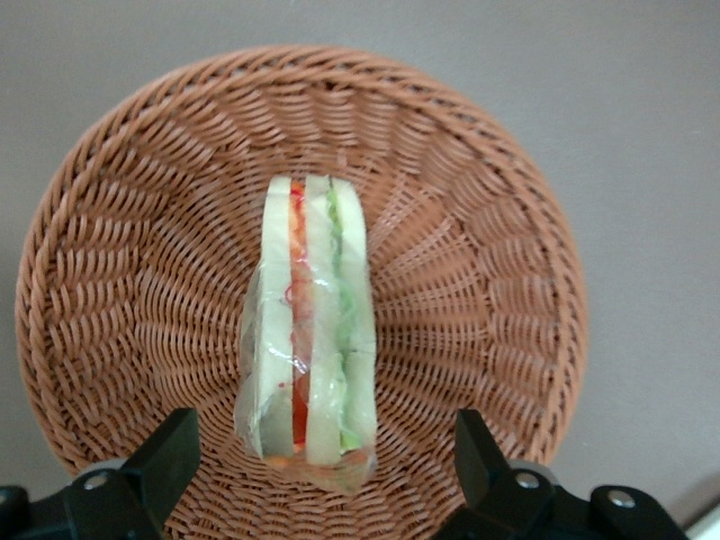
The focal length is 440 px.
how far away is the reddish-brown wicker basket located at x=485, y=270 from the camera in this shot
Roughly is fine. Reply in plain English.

The reddish-brown wicker basket located at x=485, y=270 sits 10 inches from the camera.

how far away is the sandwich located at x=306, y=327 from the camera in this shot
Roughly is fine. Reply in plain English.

The sandwich located at x=306, y=327 sits 7 inches from the camera.

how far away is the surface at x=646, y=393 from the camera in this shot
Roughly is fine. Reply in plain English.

The surface at x=646, y=393 sits 11 inches from the camera.

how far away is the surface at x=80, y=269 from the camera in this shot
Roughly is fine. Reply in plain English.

The surface at x=80, y=269 sits 9 inches from the camera.

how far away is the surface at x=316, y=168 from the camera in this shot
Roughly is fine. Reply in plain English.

The surface at x=316, y=168 sits 10 inches from the camera.

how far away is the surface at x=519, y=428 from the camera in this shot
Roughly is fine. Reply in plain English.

The surface at x=519, y=428 sits 9 inches from the camera.

